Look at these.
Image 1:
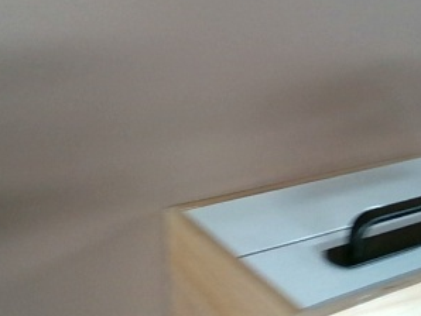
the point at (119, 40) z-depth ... 0.450 m
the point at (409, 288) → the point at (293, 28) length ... 0.266 m
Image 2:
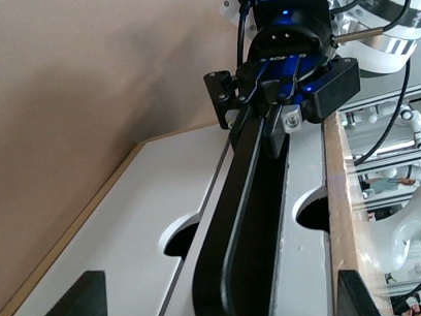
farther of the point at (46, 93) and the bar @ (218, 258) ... the point at (46, 93)
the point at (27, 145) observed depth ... 0.302 m
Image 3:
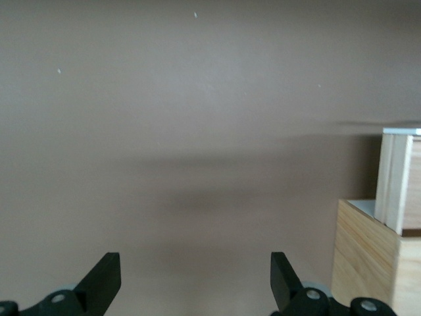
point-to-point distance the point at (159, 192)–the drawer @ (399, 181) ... 0.483 m
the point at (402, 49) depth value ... 0.540 m
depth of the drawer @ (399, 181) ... 0.450 m
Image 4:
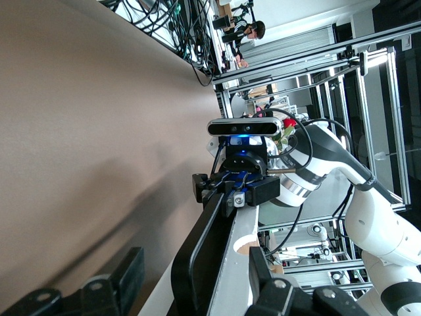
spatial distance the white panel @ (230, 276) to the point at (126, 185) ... 0.263 m
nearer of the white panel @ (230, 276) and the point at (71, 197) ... the white panel @ (230, 276)
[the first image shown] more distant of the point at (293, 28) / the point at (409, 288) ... the point at (293, 28)
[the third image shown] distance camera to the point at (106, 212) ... 0.612 m
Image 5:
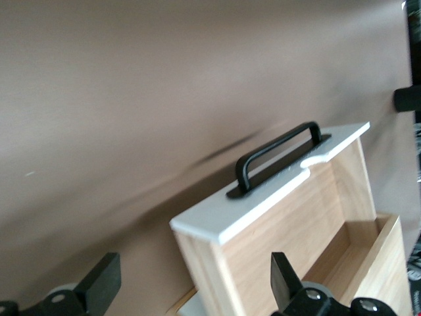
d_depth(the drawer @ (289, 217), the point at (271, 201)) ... 0.127 m
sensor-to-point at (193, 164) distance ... 0.411 m
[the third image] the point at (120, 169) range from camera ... 0.592 m
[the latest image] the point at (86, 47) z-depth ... 0.308 m
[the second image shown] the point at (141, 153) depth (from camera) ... 0.409 m
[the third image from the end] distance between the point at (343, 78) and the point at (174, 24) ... 0.381 m
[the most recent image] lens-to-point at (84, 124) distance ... 0.308 m
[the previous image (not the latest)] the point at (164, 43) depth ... 0.758 m
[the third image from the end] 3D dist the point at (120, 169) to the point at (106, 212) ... 0.114 m
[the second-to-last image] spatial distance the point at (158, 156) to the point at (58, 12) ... 0.293 m
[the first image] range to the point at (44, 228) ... 0.464 m
